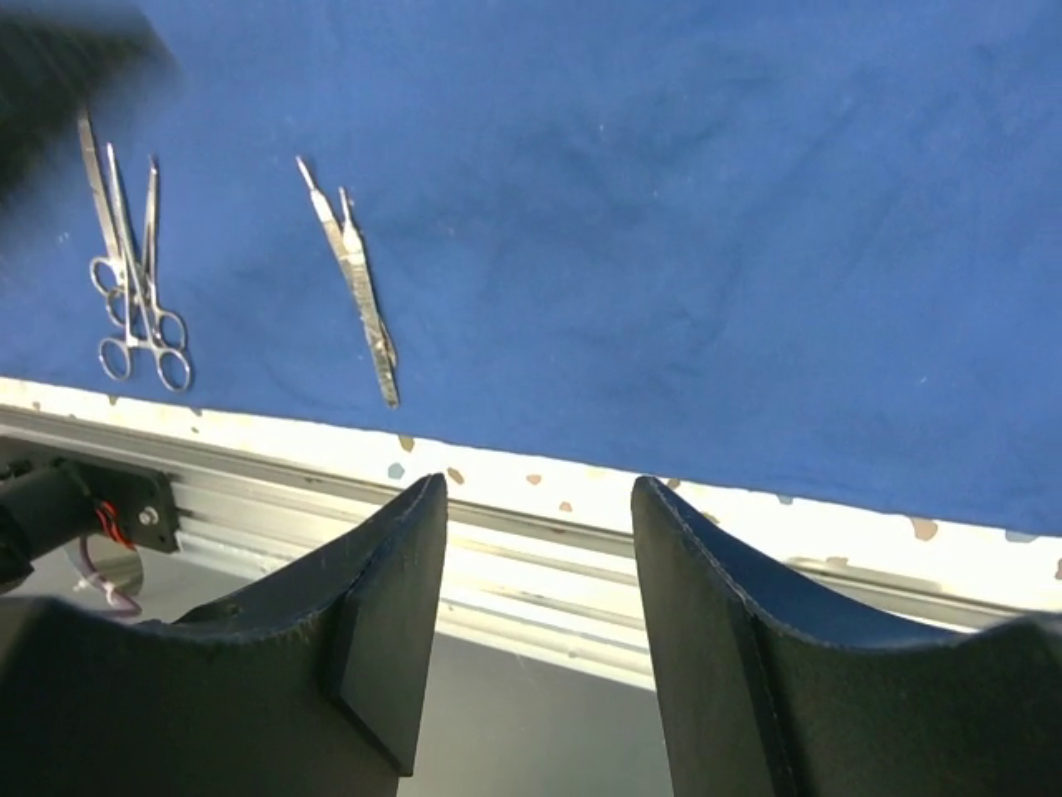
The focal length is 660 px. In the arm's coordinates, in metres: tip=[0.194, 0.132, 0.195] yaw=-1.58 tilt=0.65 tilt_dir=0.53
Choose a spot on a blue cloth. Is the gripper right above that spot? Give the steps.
Blue cloth: at (724, 241)
Spot straight below the gripper: (682, 330)
Gap right in the image ≈ 0.017 m
Gap up in the image ≈ 0.041 m
Image right, in the arm's axes = (cos(yaw), sin(yaw)) = (cos(-1.58), sin(-1.58)) = (-0.009, -1.000)
Image up, in the arm's axes = (-sin(yaw), cos(yaw)) = (1.000, -0.009)
Move = gap right × image right + gap up × image up = 0.017 × (-0.009, -1.000) + 0.041 × (1.000, -0.009) = (0.041, -0.017) m
Target = tip + move = (0.194, 0.132) + (0.041, -0.017) = (0.235, 0.115) m
Length of the move = √(0.041² + (-0.017)²) = 0.044 m
Lined up (within 0.02 m)? 0.044 ≥ 0.02, so no
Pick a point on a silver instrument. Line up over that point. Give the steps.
Silver instrument: at (344, 239)
Spot straight below the gripper: (682, 330)
Gap right in the image ≈ -0.183 m
Gap up in the image ≈ 0.038 m
Image right, in the arm's axes = (cos(yaw), sin(yaw)) = (cos(-1.58), sin(-1.58)) = (-0.009, -1.000)
Image up, in the arm's axes = (-sin(yaw), cos(yaw)) = (1.000, -0.009)
Move = gap right × image right + gap up × image up = -0.183 × (-0.009, -1.000) + 0.038 × (1.000, -0.009) = (0.040, 0.183) m
Target = tip + move = (0.194, 0.132) + (0.040, 0.183) = (0.234, 0.315) m
Length of the move = √(0.040² + 0.183²) = 0.187 m
Lined up to begin with (within 0.02 m)? 0.187 ≥ 0.02, so no
